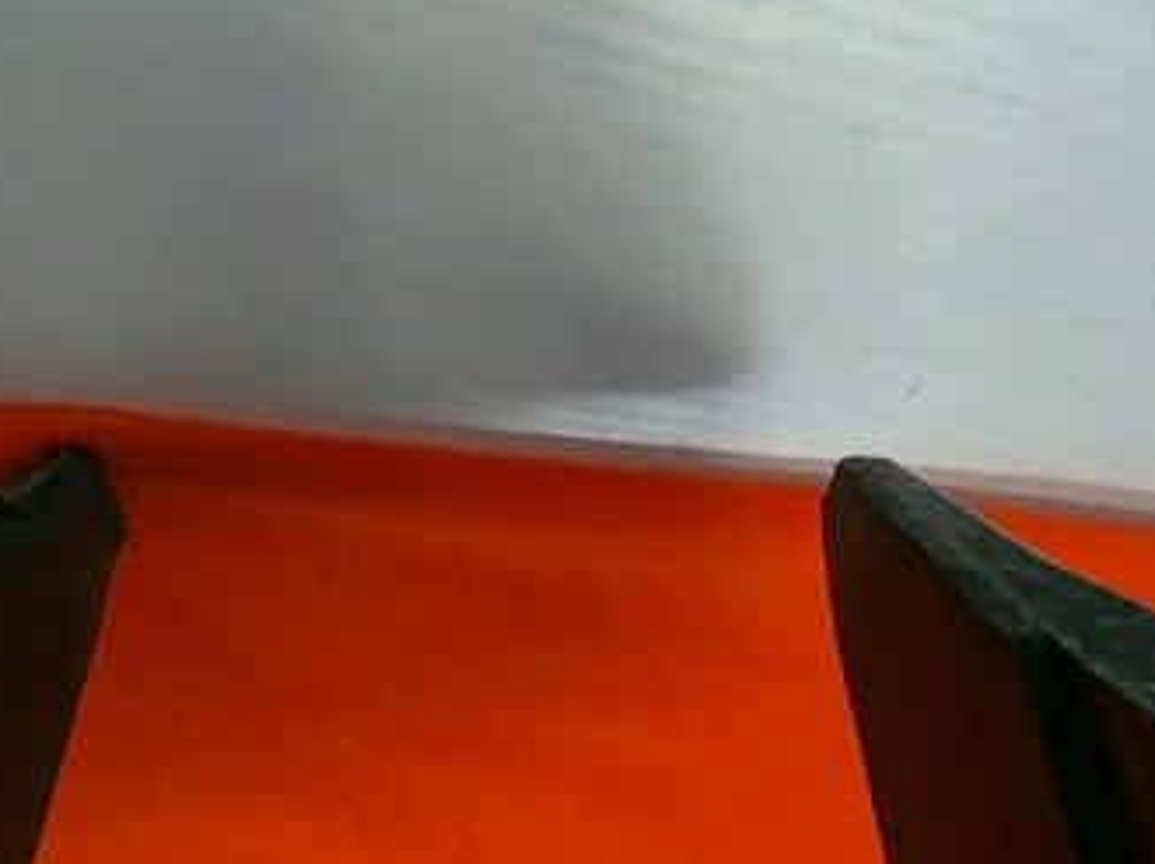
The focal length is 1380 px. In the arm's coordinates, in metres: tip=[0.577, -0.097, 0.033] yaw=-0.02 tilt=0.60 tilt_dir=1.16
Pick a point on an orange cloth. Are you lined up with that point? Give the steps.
Orange cloth: at (460, 841)
Spot straight below the gripper: (440, 446)
Gap right in the picture ~ 0.002 m
Gap up in the picture ~ -0.058 m
Picture right, in the arm's axes = (cos(yaw), sin(yaw)) = (cos(-0.02), sin(-0.02)) = (1.000, -0.020)
Picture up, in the arm's axes = (-sin(yaw), cos(yaw)) = (0.020, 1.000)
Move = gap right * picture right + gap up * picture up = 0.002 * (1.000, -0.020) + (-0.058) * (0.020, 1.000) = (0.001, -0.058) m
Target = tip + move = (0.577, -0.097) + (0.001, -0.058) = (0.578, -0.155) m
Distance to move = sqrt(0.001**2 + (-0.058)**2) = 0.058 m
Lined up (within 0.02 m)? 0.058 >= 0.02, so no
